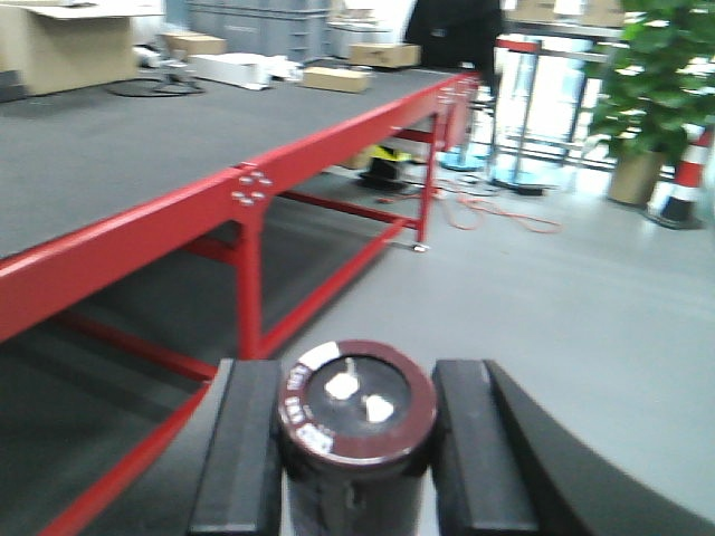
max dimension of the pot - 0.3 m
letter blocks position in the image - not in the image
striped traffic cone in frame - yes
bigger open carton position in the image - column 67, row 46
